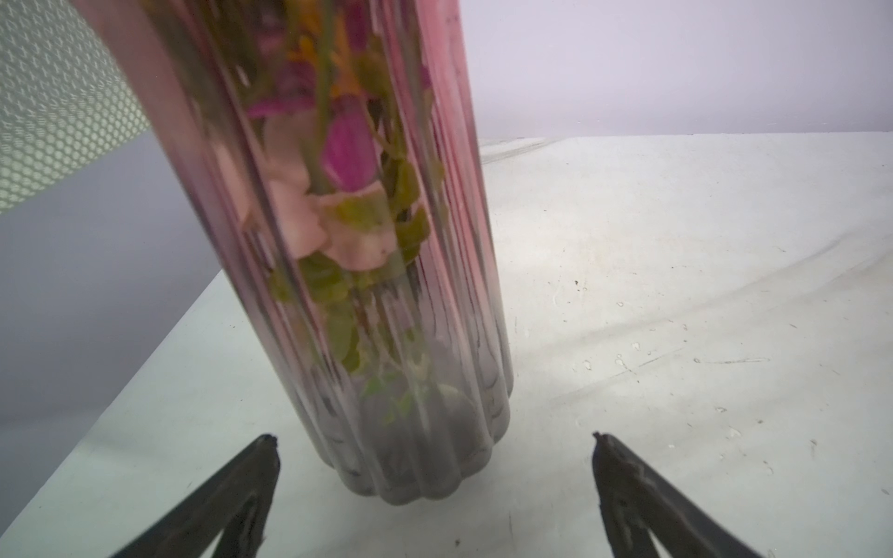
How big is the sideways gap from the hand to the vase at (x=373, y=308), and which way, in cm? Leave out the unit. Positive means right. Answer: -1.5
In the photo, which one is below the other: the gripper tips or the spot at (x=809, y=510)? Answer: the spot at (x=809, y=510)
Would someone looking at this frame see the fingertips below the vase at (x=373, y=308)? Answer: yes
